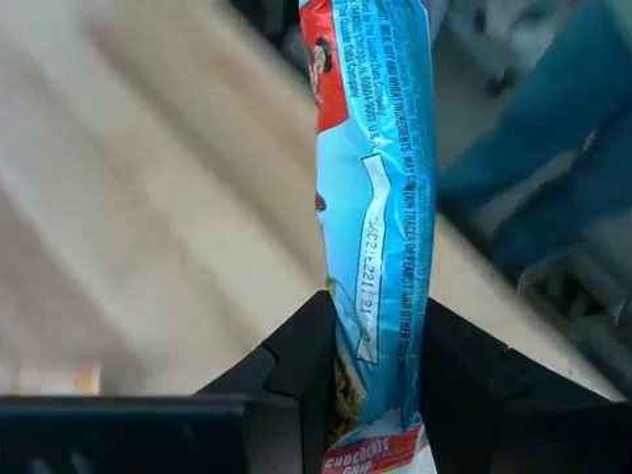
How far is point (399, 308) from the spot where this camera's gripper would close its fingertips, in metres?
0.02

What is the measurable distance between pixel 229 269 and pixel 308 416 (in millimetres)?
162

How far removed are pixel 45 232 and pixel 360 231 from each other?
0.606 feet

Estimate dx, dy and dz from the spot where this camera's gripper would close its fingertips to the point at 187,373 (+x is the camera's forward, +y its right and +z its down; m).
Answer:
(0.090, -0.075, 0.043)

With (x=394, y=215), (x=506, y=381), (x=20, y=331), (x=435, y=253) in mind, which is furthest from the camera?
(x=435, y=253)

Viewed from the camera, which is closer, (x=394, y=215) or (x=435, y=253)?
(x=394, y=215)

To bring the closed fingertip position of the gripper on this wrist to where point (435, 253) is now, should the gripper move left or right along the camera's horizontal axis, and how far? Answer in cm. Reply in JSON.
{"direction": "right", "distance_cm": 5.5}

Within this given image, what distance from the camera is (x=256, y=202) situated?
0.778 feet

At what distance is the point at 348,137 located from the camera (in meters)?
0.09

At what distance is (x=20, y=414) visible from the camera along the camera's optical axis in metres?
0.04

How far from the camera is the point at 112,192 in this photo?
0.734 ft

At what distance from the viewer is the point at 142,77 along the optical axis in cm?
25.7

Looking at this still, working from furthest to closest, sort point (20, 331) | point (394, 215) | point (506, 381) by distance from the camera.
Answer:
point (20, 331) > point (394, 215) > point (506, 381)

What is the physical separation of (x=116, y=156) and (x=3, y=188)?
2.09 inches

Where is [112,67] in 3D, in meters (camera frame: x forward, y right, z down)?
(0.256, -0.119, -0.099)

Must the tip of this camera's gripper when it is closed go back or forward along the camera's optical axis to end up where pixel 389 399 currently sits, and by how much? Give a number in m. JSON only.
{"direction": "back", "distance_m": 0.021}

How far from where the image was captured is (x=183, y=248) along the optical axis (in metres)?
0.22

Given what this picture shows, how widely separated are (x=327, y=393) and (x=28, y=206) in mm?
196

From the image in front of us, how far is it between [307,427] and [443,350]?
29 millimetres

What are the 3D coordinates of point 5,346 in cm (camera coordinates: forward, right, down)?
(18.8, -13.2, 4.7)

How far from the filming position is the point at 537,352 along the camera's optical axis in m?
0.24

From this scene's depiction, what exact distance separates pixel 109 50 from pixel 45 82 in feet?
0.14

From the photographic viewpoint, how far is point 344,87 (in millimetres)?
88

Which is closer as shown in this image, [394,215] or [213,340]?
[394,215]

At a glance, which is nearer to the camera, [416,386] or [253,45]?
[416,386]

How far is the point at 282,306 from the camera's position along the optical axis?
219 mm

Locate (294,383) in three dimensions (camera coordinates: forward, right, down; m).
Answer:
(0.062, -0.003, 0.021)
